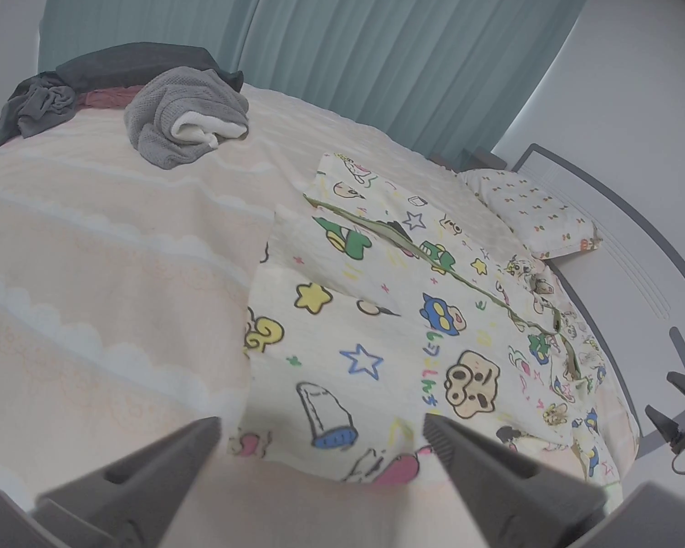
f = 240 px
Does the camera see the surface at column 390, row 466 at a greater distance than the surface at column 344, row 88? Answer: Nope
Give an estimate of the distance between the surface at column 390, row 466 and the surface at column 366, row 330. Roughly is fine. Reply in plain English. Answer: Roughly 3 in.
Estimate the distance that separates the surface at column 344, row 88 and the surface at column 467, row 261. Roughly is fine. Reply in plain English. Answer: Around 56 in, point to point.
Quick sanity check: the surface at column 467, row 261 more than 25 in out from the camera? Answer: Nope
